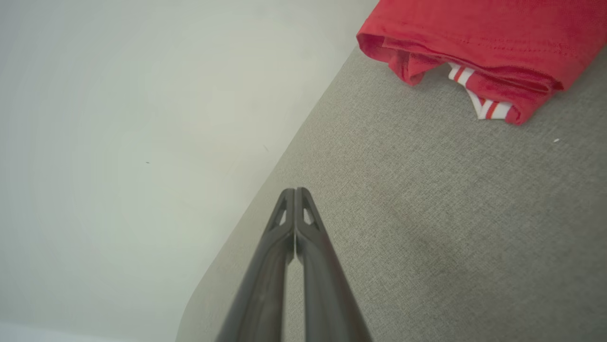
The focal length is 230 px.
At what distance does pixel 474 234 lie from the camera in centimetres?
14.1

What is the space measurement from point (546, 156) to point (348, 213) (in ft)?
0.493

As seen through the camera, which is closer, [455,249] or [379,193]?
[455,249]

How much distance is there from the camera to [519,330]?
0.360 feet

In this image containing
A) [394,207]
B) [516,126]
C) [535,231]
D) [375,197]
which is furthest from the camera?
[375,197]

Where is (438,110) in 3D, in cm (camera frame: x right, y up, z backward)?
(11.7, 6.8, -19.8)

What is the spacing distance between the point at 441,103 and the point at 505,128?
6.1 centimetres

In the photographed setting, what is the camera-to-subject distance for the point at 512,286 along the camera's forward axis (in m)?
0.119

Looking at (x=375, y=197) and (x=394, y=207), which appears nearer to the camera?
(x=394, y=207)

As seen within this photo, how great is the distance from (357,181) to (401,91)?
99 millimetres

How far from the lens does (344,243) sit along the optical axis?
22.6cm

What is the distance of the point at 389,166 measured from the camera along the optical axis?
0.715ft

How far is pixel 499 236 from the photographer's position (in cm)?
13.1

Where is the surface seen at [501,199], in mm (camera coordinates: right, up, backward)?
(119, -6, -137)

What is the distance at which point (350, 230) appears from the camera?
0.741 ft

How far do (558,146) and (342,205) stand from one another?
16.8cm

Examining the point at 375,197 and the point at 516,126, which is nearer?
the point at 516,126

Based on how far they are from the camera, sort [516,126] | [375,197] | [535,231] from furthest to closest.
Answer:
[375,197] → [516,126] → [535,231]

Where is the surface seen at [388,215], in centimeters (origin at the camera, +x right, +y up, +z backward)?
(7.2, -2.2, -19.8)

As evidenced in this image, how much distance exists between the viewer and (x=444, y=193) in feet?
0.545

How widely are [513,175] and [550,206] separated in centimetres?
2.6

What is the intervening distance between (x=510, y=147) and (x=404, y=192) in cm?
7.4

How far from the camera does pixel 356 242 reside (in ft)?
0.701
